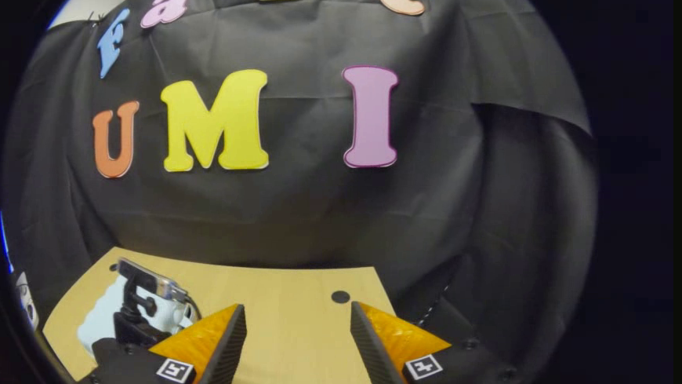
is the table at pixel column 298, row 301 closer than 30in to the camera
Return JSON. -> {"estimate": true}
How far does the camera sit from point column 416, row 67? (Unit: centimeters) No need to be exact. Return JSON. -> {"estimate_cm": 67}
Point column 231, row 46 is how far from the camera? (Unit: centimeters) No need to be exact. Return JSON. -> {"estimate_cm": 57}
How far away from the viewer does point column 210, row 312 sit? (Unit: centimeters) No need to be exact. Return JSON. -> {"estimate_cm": 52}
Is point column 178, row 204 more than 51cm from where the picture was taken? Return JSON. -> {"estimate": true}
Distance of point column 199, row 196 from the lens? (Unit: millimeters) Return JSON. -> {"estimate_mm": 678}
